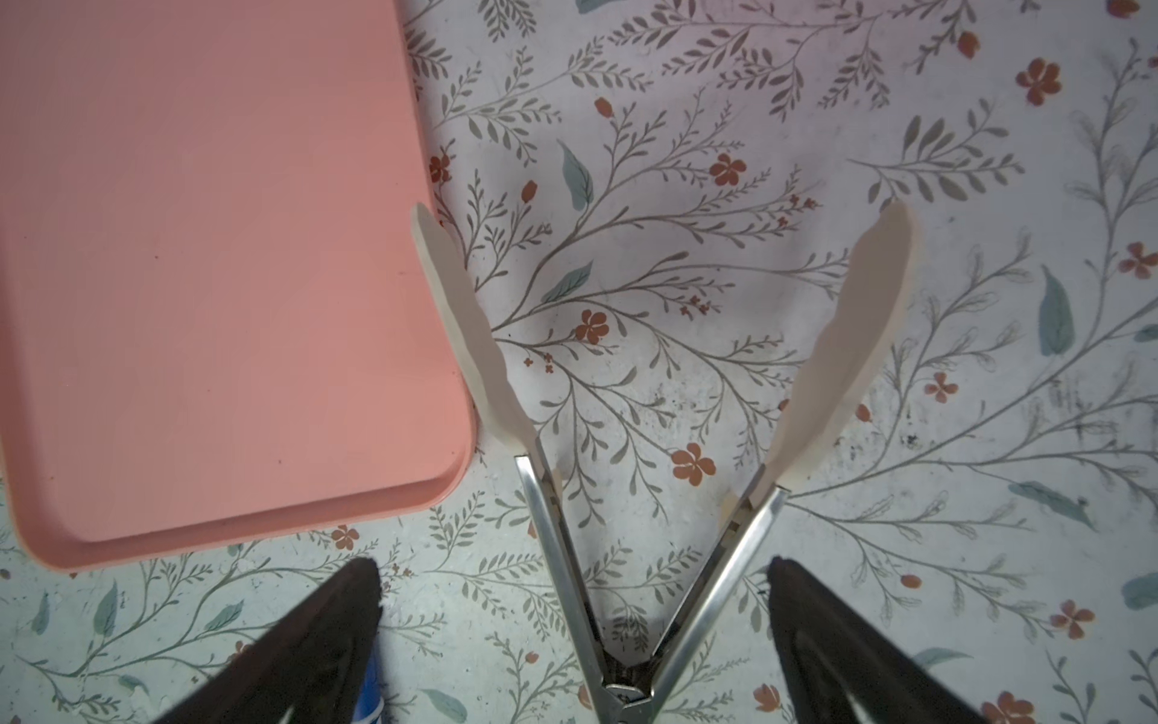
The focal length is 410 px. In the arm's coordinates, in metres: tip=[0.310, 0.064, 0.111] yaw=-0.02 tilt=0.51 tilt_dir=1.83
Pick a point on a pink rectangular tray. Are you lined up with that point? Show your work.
Pink rectangular tray: at (235, 393)
Going straight down, the gripper lands at: (603, 470)
Error right in the image ≈ -0.194 m
Error up in the image ≈ 0.033 m
Image right, in the arm's axes = (cos(yaw), sin(yaw)) = (cos(-0.02), sin(-0.02)) = (1.000, -0.020)
Image up, in the arm's axes = (-sin(yaw), cos(yaw)) = (0.020, 1.000)
Move = error right × image right + error up × image up = -0.194 × (1.000, -0.020) + 0.033 × (0.020, 1.000) = (-0.193, 0.037) m
Target = tip + move = (0.310, 0.064) + (-0.193, 0.037) = (0.117, 0.101) m
Distance to move = √((-0.193)² + 0.037²) = 0.197 m
Lined up (within 0.02 m)? 0.197 ≥ 0.02, so no
